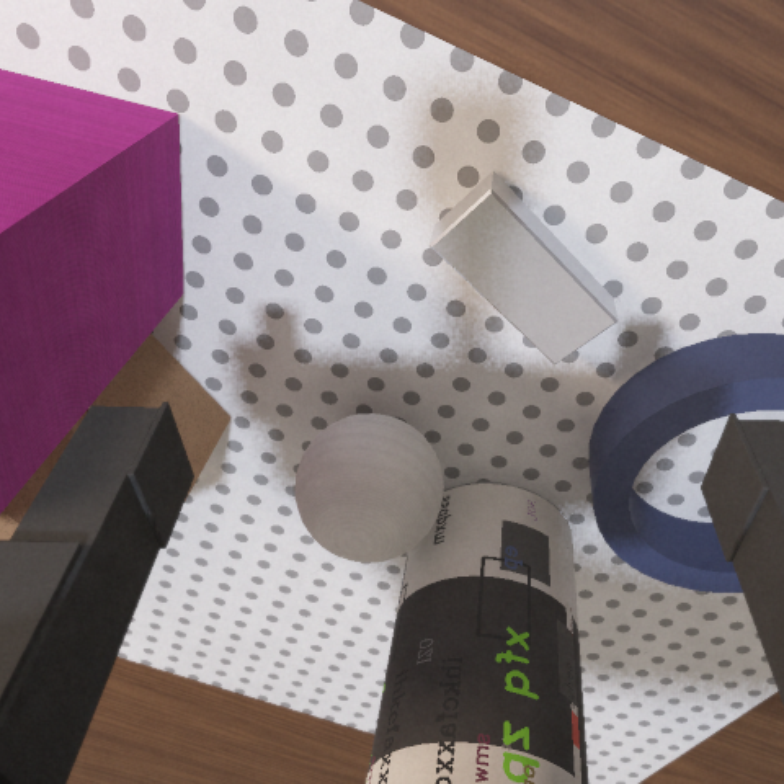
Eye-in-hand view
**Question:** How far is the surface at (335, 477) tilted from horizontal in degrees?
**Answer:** 52

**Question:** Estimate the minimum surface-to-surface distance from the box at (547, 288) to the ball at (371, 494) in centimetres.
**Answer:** 5.1

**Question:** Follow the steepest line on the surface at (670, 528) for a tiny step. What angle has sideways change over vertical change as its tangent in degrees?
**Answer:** 0

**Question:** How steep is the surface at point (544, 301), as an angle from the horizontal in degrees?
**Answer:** 0

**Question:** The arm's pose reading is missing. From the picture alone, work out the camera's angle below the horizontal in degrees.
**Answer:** 51

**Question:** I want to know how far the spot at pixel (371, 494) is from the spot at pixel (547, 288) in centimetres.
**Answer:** 8.3

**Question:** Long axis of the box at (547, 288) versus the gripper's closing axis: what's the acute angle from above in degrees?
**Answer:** 44

